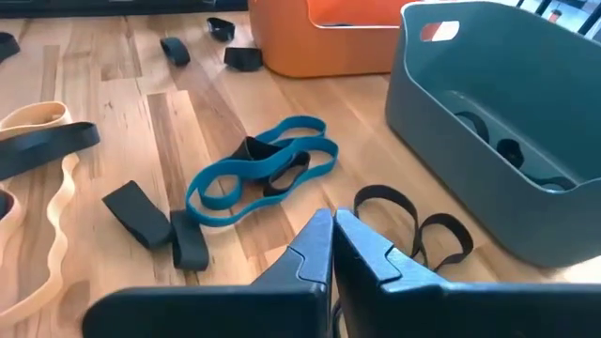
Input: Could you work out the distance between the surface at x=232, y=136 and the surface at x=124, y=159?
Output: roughly 10.1 cm
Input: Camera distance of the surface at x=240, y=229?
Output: roughly 24.2 cm
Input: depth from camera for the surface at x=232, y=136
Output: roughly 31.4 cm
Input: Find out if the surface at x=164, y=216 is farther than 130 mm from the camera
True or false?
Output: true
